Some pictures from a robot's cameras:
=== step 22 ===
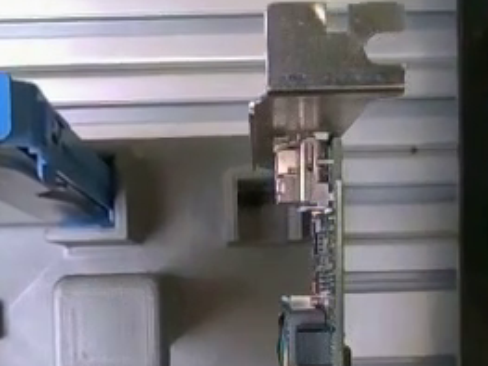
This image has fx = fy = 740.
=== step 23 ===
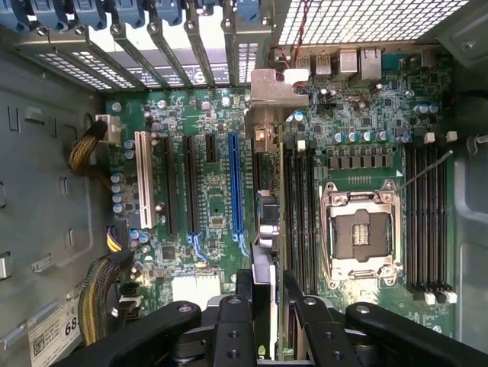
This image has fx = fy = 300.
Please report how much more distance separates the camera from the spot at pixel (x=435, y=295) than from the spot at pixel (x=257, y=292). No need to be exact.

Something like 13 cm.

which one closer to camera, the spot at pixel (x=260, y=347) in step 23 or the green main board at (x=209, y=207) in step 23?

The spot at pixel (x=260, y=347) in step 23 is in front.

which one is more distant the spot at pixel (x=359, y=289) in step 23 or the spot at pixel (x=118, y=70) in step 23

I think the spot at pixel (x=359, y=289) in step 23.

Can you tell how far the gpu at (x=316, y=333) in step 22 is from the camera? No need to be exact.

17 cm.

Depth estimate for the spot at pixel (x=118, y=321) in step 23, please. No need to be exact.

It's roughly 26 cm from the lens.

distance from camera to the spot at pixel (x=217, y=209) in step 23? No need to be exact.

Somewhere near 28 cm.

